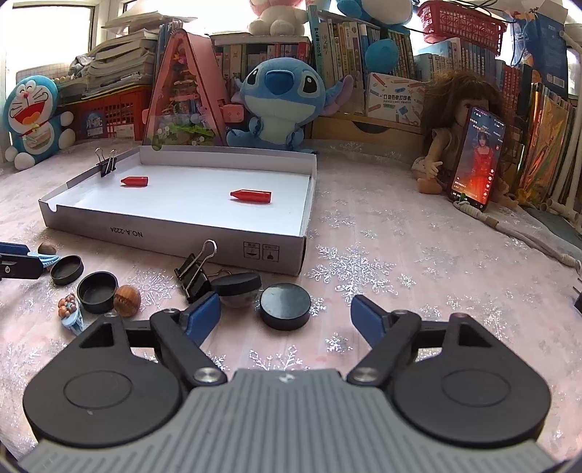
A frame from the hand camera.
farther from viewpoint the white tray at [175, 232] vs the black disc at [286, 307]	the white tray
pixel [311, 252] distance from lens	23 centimetres
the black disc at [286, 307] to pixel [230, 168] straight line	28 centimetres
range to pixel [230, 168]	39 centimetres
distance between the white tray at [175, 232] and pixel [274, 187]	17 centimetres
